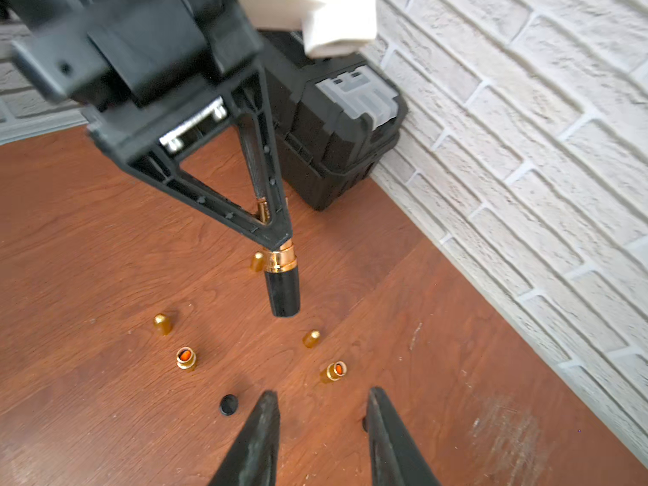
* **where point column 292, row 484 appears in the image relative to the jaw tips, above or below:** below
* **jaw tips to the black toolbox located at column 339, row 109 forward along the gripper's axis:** 15.4 inches
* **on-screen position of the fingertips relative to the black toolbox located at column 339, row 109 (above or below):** below
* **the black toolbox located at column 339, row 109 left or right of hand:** right
